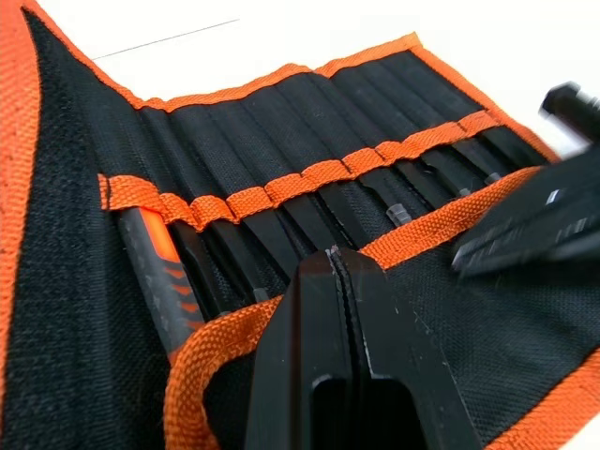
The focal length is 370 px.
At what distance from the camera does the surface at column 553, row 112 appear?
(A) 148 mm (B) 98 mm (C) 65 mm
A
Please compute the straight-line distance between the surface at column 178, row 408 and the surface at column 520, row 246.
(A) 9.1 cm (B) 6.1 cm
A
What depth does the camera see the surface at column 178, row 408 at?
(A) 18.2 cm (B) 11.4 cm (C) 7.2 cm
C
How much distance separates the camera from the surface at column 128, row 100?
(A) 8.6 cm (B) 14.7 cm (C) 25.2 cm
B
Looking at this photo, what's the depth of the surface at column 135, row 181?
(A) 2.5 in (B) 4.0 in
B
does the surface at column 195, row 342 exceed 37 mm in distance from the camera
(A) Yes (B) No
A
